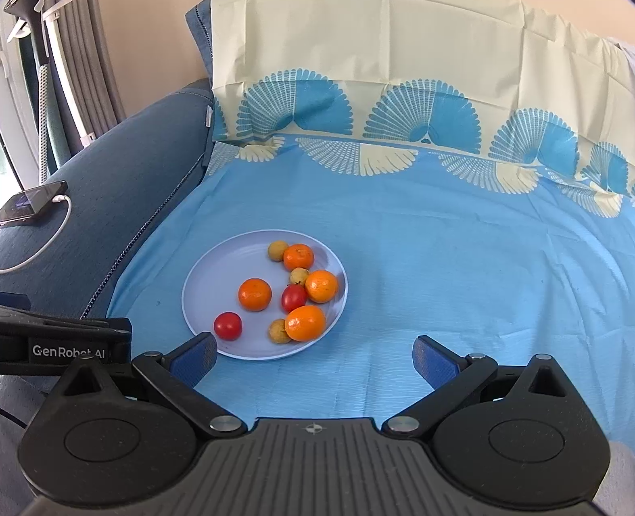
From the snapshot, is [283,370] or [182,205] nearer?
[283,370]

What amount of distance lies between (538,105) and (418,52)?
0.308 m

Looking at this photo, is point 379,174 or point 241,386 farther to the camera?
point 379,174

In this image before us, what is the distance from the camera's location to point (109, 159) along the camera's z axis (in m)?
0.364

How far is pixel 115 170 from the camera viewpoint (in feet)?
1.189

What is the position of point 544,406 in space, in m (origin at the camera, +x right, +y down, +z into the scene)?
(0.055, 0.036, 0.051)

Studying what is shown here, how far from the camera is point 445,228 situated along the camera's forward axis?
0.435 m

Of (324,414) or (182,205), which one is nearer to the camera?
(324,414)

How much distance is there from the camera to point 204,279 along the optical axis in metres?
0.360

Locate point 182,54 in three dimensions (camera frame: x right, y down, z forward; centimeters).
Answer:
(-39.7, -60.5, 67.9)

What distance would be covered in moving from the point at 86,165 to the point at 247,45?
0.410 m

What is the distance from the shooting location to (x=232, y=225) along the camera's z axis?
0.452m

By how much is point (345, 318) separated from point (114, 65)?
1.078m

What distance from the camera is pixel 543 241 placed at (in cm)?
40.5

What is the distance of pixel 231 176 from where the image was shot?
54.5 centimetres

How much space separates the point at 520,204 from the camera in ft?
1.549

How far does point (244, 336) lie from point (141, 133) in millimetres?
403

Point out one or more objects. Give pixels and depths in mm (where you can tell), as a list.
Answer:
- pale blue plate [212,273]: 370 mm
- patterned cloth [398,116]: 578 mm
- phone [30,203]
